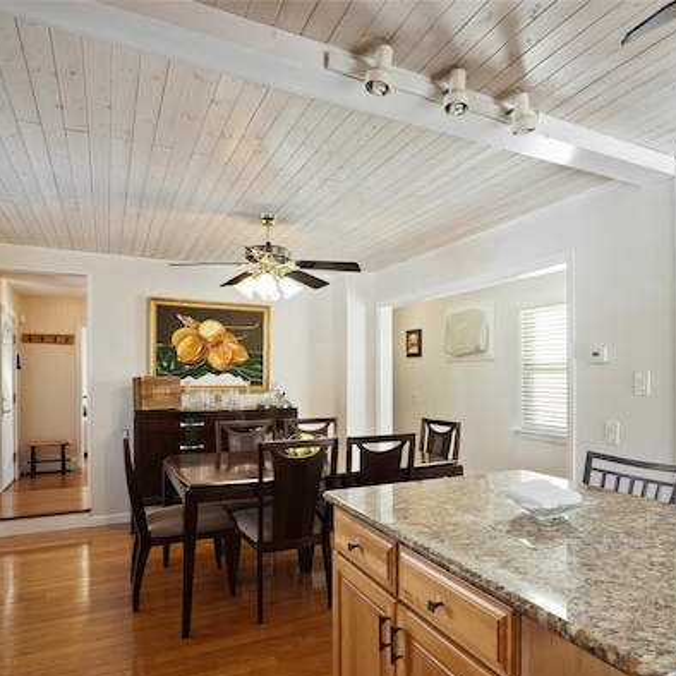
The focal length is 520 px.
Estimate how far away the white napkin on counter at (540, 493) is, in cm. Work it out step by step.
Edge pixels: (507, 492), (581, 495)
Real size ≈ 22.3 cm
Size in the image = √((581 - 507)² + (495 - 492)²) = 74 px
Distance = focal length · real size / size in the image = 520 · 22.3 / 74 = 156.7 cm
